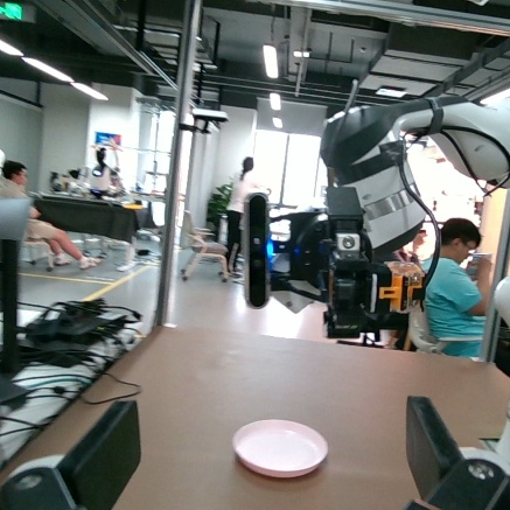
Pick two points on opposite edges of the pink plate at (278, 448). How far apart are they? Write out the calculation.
True size ≈ 18.9 cm
Edges: (233, 448), (327, 448)
Size in the image = 327 − 233 = 94 px
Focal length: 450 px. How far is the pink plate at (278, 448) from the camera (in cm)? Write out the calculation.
Distance = focal length × true size / size in the image = 450 × 18.9 / 94 = 90.5 cm
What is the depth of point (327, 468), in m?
0.871
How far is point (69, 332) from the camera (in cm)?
124.6
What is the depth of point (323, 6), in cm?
145.7
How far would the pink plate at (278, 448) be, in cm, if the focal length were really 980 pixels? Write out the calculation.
Distance = focal length × true size / size in the image = 980 × 18.9 / 94 = 197.0 cm
